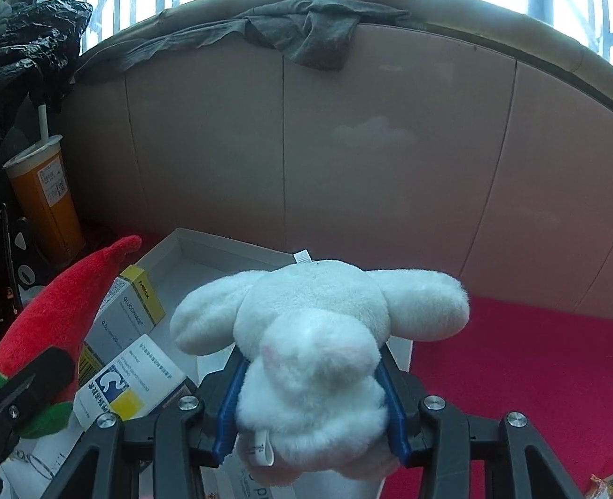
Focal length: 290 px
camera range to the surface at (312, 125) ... 9.4in
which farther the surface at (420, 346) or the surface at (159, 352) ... the surface at (420, 346)
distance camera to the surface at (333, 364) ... 2.6in
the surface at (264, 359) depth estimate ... 3.1in
